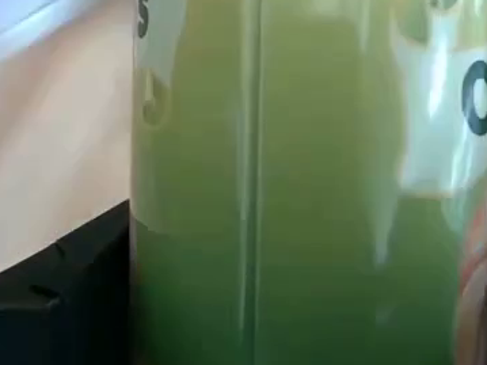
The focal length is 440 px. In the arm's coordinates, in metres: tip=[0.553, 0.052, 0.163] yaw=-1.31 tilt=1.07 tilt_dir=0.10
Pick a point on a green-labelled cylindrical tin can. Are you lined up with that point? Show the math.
Green-labelled cylindrical tin can: pixel (316, 126)
Spot straight below the gripper: (310, 213)
Offset right in the picture ≈ -0.017 m
Offset up in the picture ≈ -0.014 m (as if seen from straight overhead; perspective puts the point's pixel above the landing spot)
Picture right, in the arm's axes = (cos(yaw), sin(yaw)) = (cos(-1.31), sin(-1.31)) = (0.258, -0.966)
Picture up, in the arm's axes = (-sin(yaw), cos(yaw)) = (0.966, 0.258)
Move = offset right × picture right + offset up × picture up = -0.017 × (0.258, -0.966) + (-0.014) × (0.966, 0.258) = (-0.018, 0.013) m
New position = tip + move = (0.553, 0.052) + (-0.018, 0.013) = (0.535, 0.065) m
Length of the move = √((-0.018)² + 0.013²) = 0.022 m
Lined up (within 0.02 m)? 0.022 ≥ 0.02, so no
